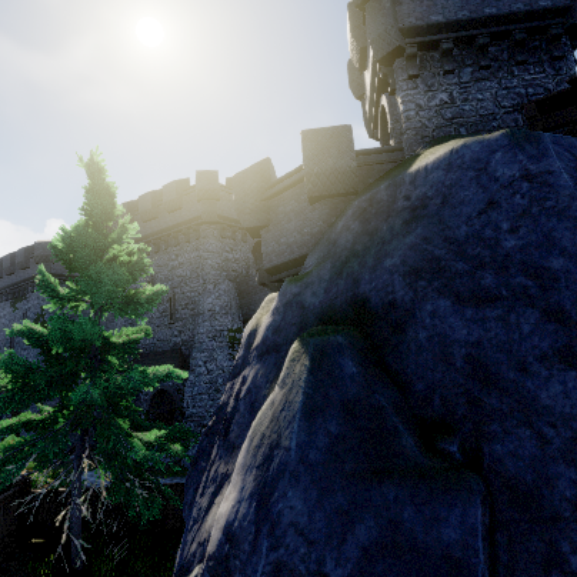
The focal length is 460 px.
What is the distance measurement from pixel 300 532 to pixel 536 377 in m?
3.96

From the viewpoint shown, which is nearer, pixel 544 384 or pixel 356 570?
pixel 356 570

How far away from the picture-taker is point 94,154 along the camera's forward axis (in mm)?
13695

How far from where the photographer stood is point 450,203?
881cm

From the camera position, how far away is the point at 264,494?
677 cm

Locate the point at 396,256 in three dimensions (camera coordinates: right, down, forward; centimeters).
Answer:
(218, -66, 902)

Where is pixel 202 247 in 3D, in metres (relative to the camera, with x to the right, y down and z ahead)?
(-5.30, -2.58, 28.73)

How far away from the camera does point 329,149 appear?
1178 cm

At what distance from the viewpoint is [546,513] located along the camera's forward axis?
5751mm

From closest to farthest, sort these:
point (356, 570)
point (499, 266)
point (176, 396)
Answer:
point (356, 570) < point (499, 266) < point (176, 396)

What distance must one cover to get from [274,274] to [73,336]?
5.73 metres

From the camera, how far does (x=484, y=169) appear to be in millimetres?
8600

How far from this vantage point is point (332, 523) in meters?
6.12

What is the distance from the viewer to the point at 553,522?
568 cm

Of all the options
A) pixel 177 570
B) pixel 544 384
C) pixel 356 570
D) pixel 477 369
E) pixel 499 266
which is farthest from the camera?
pixel 177 570

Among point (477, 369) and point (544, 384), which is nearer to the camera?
point (544, 384)

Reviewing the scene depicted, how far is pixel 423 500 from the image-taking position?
240 inches

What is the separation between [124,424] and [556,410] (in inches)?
382

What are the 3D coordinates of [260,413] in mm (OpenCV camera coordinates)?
(-460, 2143, 8027)

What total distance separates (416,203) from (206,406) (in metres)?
19.8

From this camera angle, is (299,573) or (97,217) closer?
(299,573)

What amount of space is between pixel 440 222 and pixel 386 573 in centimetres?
596

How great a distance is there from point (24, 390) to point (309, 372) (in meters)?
7.41
